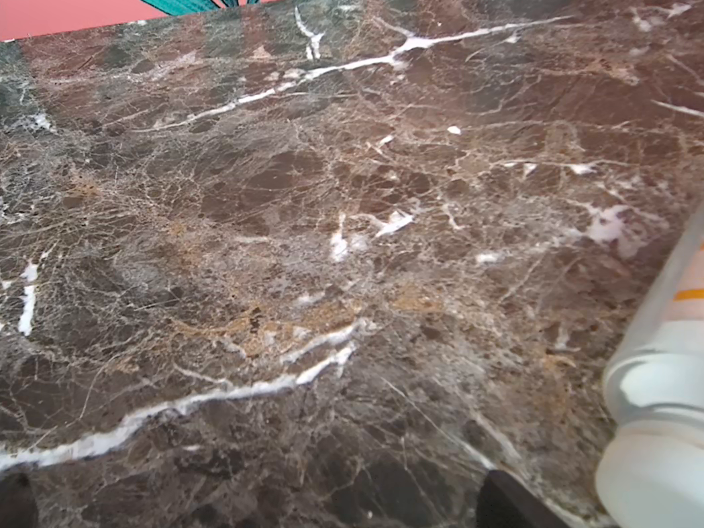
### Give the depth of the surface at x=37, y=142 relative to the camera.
Depth: 24.7cm.

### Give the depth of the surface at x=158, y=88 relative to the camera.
Depth: 28.2cm.

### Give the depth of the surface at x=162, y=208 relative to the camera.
Depth: 22.3cm.

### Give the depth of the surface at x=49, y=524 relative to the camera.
Depth: 14.1cm.

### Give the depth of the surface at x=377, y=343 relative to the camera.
Depth: 18.9cm.

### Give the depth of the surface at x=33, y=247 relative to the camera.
Depth: 20.4cm.

